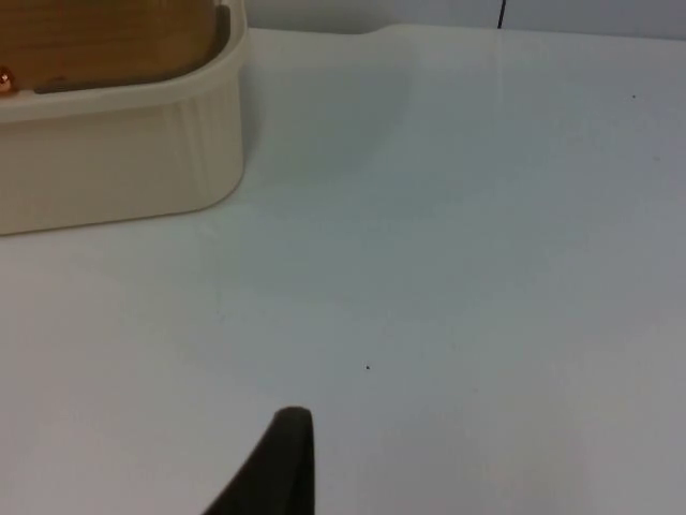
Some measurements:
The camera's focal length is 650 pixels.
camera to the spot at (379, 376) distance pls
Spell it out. eighteen inches
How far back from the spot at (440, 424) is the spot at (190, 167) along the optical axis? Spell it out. three inches
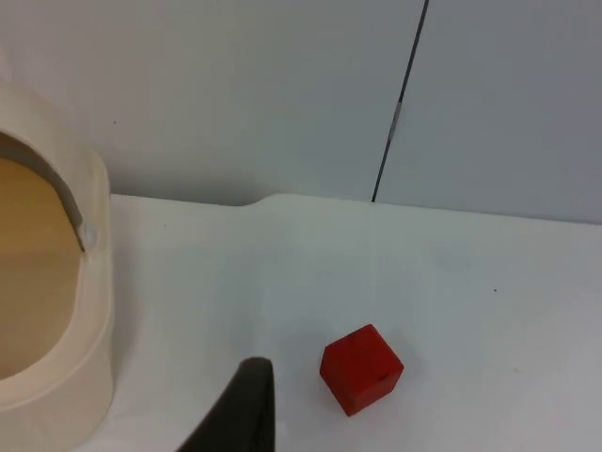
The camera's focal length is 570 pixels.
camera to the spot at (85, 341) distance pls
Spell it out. fifteen inches
